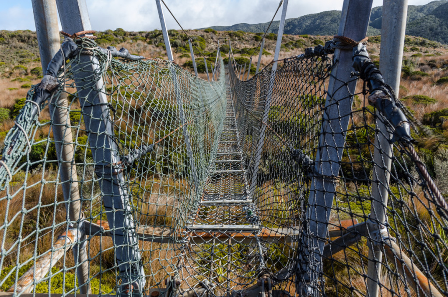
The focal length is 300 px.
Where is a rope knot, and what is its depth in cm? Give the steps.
Location: (80, 34)
Opposite edges: (61, 33), (95, 36)
Span in pixels = sqrt((95 - 61)**2 + (36 - 33)**2) = 34 px
Actual span ~ 15.0 cm
Distance from the camera = focal length * actual span / span in pixels = 300 * 15.0 / 34 = 132.4 cm
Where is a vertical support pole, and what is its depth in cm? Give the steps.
Location: (192, 56)
Opposite edges: (188, 38), (197, 76)
Span in pixels = sqrt((197 - 188)**2 + (76 - 38)**2) = 39 px
Actual span ~ 60.5 cm
Distance from the camera = focal length * actual span / span in pixels = 300 * 60.5 / 39 = 465.4 cm
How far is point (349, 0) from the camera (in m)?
1.32
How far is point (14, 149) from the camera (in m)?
1.06
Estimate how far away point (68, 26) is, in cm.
131.0
